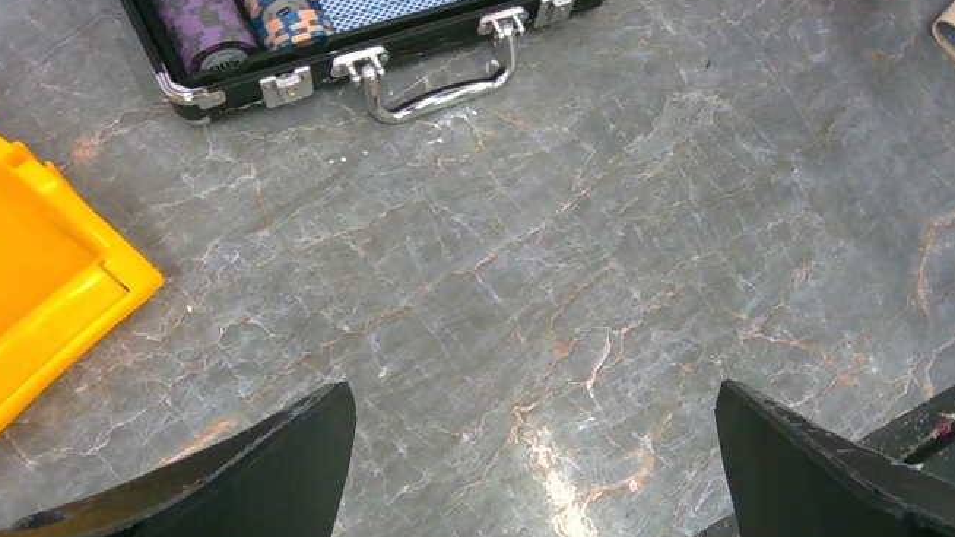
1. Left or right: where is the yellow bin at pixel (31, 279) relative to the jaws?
left
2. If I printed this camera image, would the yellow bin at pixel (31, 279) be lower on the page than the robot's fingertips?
no
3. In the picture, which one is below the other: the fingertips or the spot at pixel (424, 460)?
the spot at pixel (424, 460)
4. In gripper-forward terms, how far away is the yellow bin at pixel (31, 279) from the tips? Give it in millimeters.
137 mm
